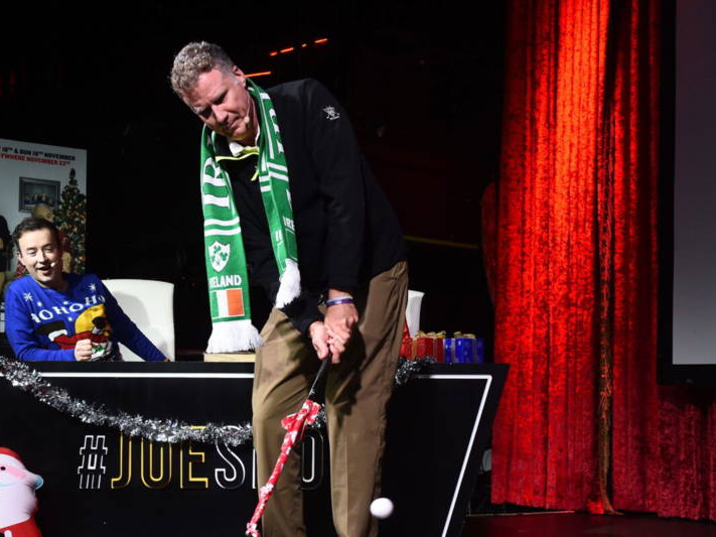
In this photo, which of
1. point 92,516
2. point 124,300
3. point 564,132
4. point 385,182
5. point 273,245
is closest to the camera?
point 273,245

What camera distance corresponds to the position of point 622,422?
14.6ft

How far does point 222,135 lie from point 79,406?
97 centimetres

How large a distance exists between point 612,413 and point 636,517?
0.50m

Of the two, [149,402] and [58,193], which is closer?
[149,402]

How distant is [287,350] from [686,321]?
8.07 ft

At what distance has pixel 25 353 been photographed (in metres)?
3.22

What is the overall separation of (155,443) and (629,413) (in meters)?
2.54

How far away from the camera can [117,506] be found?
2750 millimetres

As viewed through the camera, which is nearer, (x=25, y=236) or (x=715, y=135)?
(x=25, y=236)

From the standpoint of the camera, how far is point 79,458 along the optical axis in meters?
2.76

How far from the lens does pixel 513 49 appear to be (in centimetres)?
507

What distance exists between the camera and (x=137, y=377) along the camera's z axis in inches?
108

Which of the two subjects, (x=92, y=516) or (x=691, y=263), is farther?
(x=691, y=263)

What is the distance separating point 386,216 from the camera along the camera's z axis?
227cm

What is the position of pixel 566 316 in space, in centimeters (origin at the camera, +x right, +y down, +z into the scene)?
(107, 25, 473)

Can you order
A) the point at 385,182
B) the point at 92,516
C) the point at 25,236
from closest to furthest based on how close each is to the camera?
the point at 92,516, the point at 25,236, the point at 385,182

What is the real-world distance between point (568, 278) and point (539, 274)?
196 mm

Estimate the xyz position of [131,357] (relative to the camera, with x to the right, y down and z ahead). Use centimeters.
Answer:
(-101, 40, 415)

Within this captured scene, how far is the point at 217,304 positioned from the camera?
236 cm

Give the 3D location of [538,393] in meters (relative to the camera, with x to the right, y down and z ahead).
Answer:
(0.94, 0.65, 4.84)

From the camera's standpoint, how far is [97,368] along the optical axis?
9.04 feet

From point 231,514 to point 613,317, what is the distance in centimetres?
252
